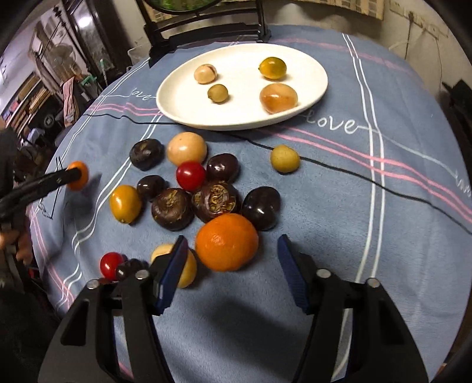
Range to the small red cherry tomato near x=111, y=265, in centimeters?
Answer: The camera is 13.9 cm from the small red cherry tomato near x=111, y=265.
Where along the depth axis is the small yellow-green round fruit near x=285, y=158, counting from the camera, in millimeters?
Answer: I'd say 159 mm.
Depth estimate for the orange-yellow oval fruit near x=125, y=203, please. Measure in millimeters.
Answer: Roughly 165 mm from the viewpoint.
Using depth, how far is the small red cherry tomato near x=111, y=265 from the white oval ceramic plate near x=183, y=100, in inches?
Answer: Somewhere around 9.8 in.
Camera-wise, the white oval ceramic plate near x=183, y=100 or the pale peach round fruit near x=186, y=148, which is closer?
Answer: Looks like the pale peach round fruit.
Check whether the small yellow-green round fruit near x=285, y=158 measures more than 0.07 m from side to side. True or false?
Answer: False
